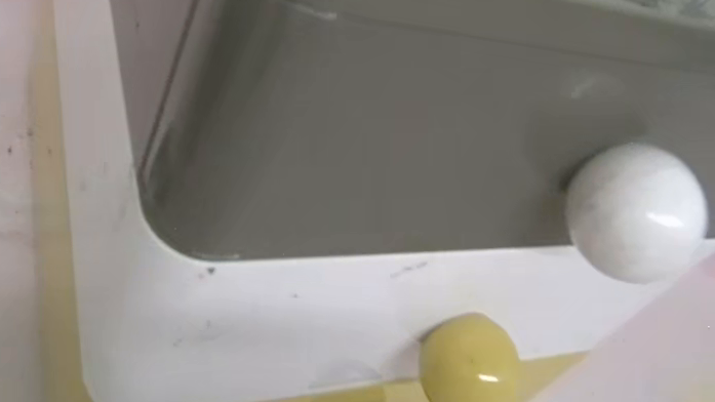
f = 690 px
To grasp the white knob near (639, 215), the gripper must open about 0.028 metres.
